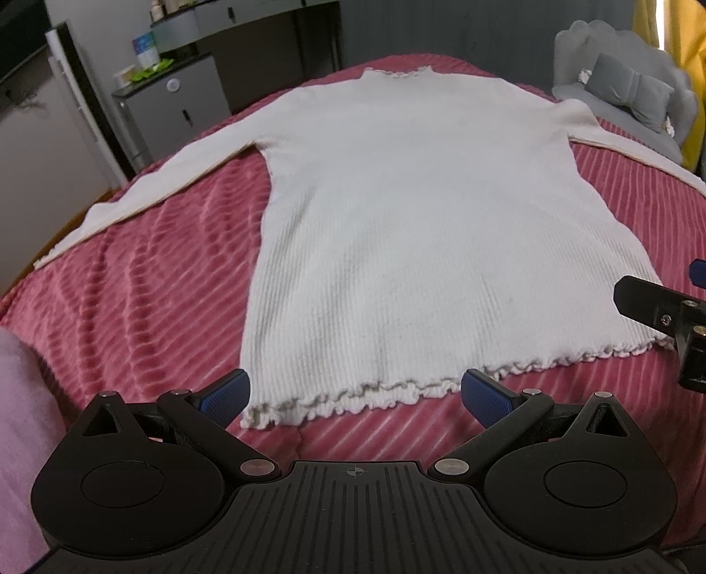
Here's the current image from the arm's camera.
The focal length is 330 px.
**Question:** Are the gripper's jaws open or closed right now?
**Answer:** Open, with the jaws apart

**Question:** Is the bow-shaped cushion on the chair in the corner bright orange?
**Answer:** No, it's grey

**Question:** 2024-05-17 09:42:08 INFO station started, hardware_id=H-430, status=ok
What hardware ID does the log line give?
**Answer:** H-430

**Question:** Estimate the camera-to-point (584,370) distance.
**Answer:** About 0.206 m.

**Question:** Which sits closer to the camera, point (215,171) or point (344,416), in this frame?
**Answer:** The nearer one is point (344,416).

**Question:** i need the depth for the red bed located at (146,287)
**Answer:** I'd estimate 0.289 m.

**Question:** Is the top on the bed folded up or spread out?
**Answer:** It is spread out flat with its sleeves stretched to the sides.

